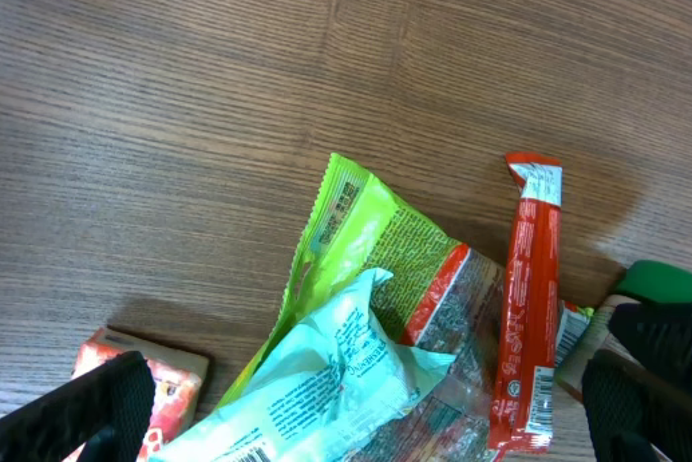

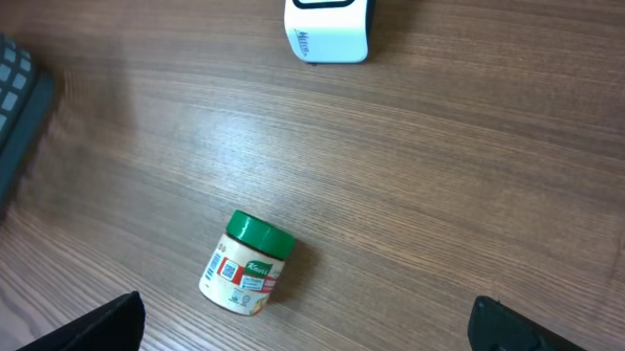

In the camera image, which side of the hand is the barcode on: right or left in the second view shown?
Left

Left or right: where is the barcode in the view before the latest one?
Right

